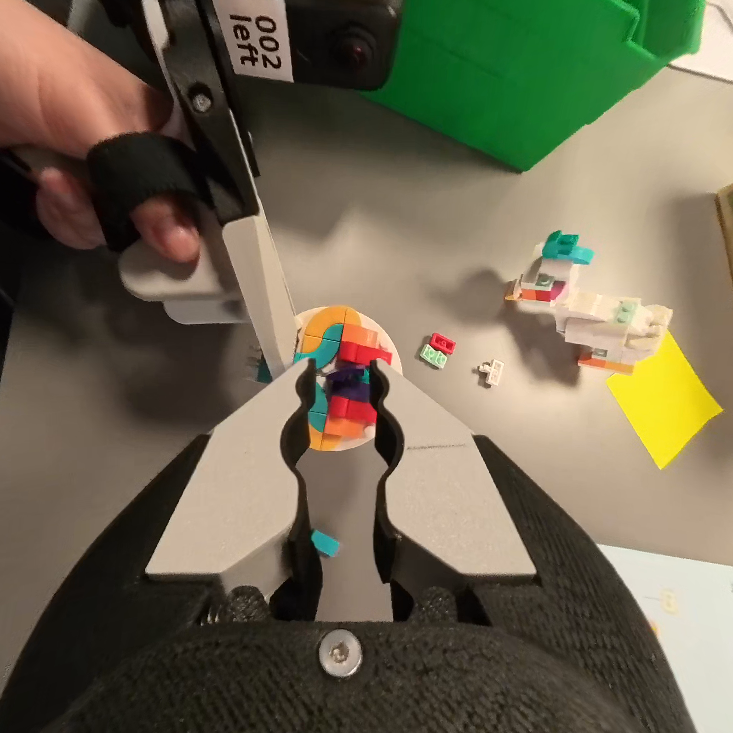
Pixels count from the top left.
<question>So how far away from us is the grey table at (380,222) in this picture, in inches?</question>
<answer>It's about 9.7 inches away.</answer>
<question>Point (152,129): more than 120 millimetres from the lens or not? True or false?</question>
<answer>true</answer>
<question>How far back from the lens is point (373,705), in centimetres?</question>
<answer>Roughly 4.2 centimetres from the viewpoint.</answer>
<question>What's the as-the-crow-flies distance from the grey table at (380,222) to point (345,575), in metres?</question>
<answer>approx 0.214 metres</answer>
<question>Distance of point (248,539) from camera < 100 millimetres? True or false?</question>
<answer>true</answer>
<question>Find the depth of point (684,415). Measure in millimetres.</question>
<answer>Maybe 295 millimetres.</answer>
